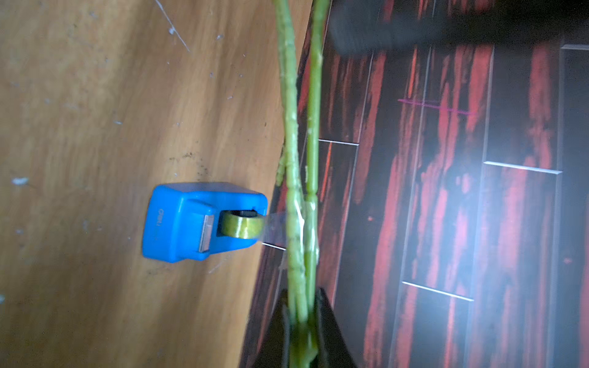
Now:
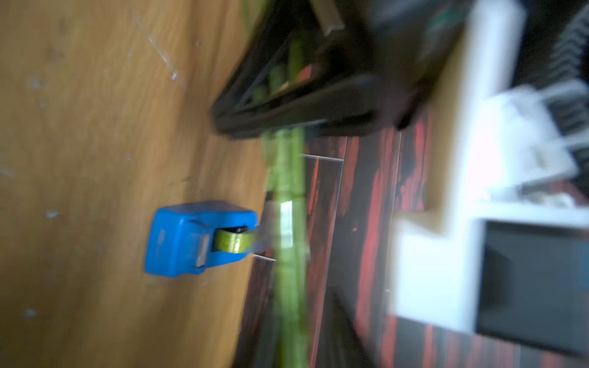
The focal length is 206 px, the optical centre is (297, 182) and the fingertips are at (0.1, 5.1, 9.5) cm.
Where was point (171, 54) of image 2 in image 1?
[167, 2]
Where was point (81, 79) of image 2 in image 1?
[50, 11]
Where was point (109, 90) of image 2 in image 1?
[89, 32]
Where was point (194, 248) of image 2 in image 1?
[197, 231]
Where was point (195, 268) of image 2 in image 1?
[198, 253]
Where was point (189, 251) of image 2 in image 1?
[191, 234]
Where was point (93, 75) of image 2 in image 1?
[66, 8]
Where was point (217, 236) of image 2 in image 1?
[223, 219]
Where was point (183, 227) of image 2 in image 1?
[184, 206]
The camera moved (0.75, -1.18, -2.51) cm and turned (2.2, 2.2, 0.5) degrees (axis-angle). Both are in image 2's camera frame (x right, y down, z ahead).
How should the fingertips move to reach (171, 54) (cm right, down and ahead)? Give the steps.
Same point in image 1: (167, 2)
Lens distortion: small
Without the rotation = (167, 2) rotated by (-2.2, -2.2, -0.5) degrees = (159, 12)
Disparity in y = 12 − 54 = -42 px
Pixels from centre = 12 − 182 = -170 px
Depth = (focal length × move down − pixels from centre × move ahead) / disparity = (206 × (-1.18) − (-170) × (-2.51)) / (-42) = (-243.08 − 426.7) / (-42) = -669.78 / (-42) = 15.9 cm
Right of the camera ≈ -9.8 cm
Down from the camera ≈ -9.2 cm
From the fingertips = (right, down, depth) − fingertips = (-9.8, -9.2, 15.9) − (0.1, 5.1, 9.5) = (-9.9, -14.3, 6.4) cm
Between the fingers? no
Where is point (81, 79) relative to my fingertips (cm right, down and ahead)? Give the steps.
Same point in image 1: (50, 11)
Lens distortion: small
Without the rotation = (50, 11) rotated by (-2.2, -2.2, -0.5) degrees = (37, 18)
Disparity in y = 18 − 79 = -61 px
Pixels from centre = 18 − 182 = -164 px
Depth = (focal length × move down − pixels from centre × move ahead) / disparity = (206 × (-1.18) − (-164) × (-2.51)) / (-61) = (-243.08 − 411.64) / (-61) = -654.72 / (-61) = 10.7 cm
Right of the camera ≈ -11.3 cm
Down from the camera ≈ -5.0 cm
From the fingertips = (right, down, depth) − fingertips = (-11.3, -5.0, 10.7) − (0.1, 5.1, 9.5) = (-11.4, -10.1, 1.2) cm
Between the fingers? no
